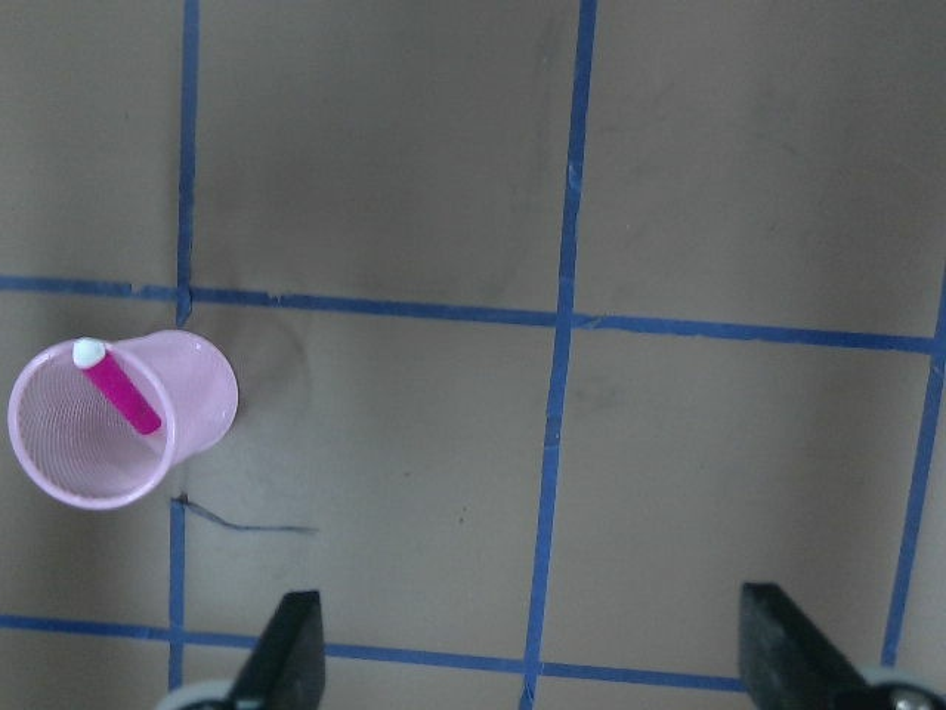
1. What lateral and vertical jog brings the TCP onto the line toward the pink pen?
Approximately 19.7 centimeters left and 3.4 centimeters up.
2. Is the cup less than 80 centimeters away from the gripper tips or not? Answer yes or no.
yes
3. how far ahead of the gripper tips is the pink pen along its axis
Looks like 17.9 centimeters.
